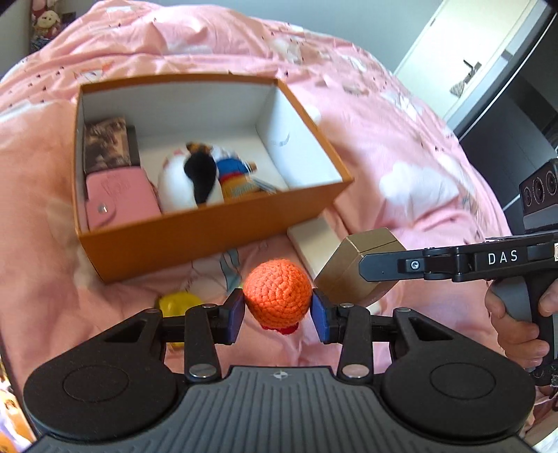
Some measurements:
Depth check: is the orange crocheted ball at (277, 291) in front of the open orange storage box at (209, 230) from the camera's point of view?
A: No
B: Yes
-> B
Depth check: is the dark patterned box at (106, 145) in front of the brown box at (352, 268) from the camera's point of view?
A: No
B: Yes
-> A
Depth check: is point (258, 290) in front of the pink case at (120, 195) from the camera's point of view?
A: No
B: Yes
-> B
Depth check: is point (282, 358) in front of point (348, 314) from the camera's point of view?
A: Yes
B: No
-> B
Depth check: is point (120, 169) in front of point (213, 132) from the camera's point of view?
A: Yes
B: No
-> A
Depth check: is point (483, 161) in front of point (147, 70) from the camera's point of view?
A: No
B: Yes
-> A
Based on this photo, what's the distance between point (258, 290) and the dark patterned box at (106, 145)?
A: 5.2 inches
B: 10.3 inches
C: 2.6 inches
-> B
